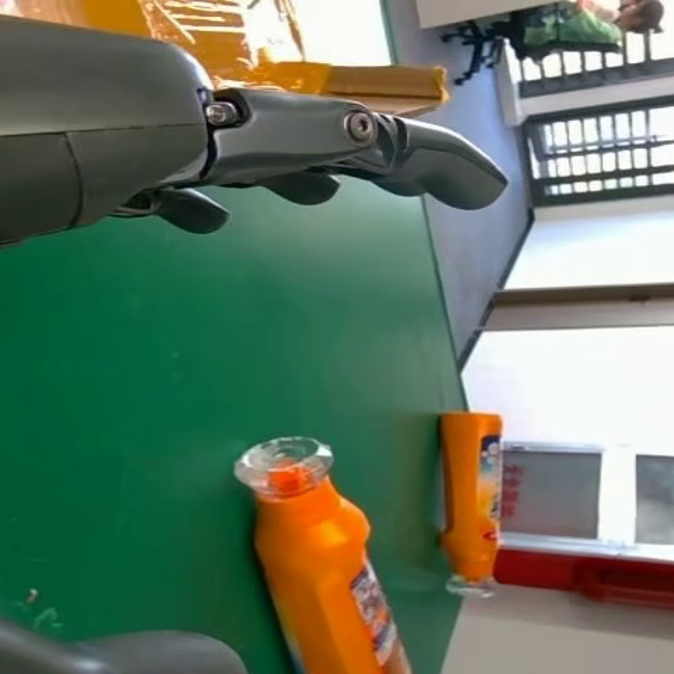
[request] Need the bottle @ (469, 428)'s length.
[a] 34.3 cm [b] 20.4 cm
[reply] [b]
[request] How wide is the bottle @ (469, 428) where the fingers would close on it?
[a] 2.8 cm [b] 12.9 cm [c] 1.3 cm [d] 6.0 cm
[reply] [d]
